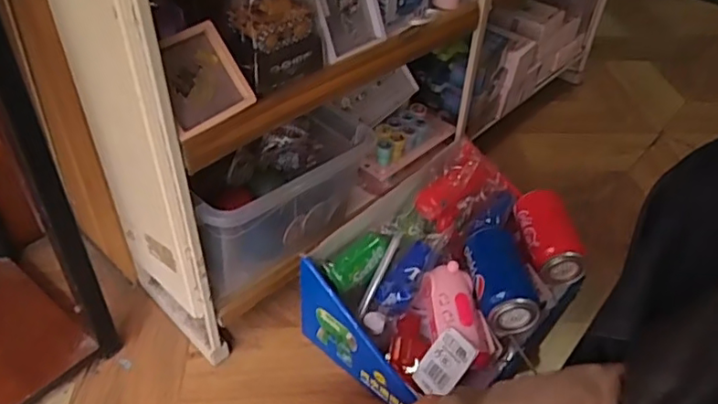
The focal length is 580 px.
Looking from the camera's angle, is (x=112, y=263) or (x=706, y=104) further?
(x=706, y=104)

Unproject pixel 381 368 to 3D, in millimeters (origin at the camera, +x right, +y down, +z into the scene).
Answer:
(25, 188, 668)

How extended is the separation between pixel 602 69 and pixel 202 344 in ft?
3.487

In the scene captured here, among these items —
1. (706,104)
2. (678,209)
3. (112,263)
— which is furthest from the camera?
(706,104)

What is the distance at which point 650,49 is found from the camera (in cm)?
136.7

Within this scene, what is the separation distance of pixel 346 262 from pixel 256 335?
0.564ft

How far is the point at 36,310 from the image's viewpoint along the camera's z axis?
2.421 ft

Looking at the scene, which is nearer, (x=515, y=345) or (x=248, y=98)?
(x=248, y=98)

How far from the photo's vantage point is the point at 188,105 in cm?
52.3

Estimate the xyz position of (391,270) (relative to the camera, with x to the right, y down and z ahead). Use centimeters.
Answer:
(4.0, 8.5, 73.3)

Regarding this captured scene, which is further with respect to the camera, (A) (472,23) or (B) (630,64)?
(B) (630,64)

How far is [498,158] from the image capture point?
1.021 meters

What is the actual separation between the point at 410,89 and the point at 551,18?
34.6cm

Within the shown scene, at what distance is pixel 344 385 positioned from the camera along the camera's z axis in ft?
2.366

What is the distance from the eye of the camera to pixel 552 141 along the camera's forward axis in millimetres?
1102

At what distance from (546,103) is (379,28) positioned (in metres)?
0.641

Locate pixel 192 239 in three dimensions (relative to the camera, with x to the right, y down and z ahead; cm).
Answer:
(-16.9, 3.7, 58.6)

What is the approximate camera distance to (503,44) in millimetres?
917

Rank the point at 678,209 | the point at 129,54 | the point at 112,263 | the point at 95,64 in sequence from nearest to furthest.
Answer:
the point at 678,209 → the point at 129,54 → the point at 95,64 → the point at 112,263

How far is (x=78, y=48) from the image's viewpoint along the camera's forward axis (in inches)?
20.51

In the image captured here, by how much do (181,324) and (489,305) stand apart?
39.0 cm

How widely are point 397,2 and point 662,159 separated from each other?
655 mm

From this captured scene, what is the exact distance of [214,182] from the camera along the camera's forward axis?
2.415ft
